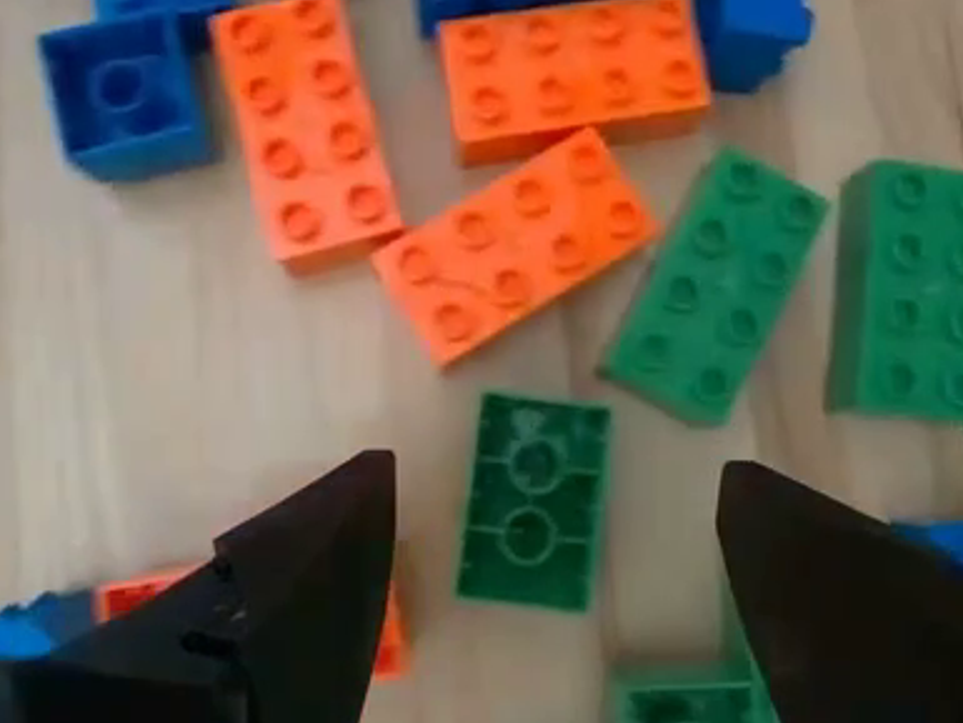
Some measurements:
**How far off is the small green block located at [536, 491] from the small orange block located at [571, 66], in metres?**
0.102

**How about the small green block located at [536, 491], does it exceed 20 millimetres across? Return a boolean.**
true

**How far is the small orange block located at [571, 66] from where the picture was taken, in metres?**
0.196

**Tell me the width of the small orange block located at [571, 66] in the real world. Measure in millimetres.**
29

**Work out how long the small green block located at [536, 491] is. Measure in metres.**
0.046

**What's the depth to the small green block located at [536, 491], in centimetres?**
18.3

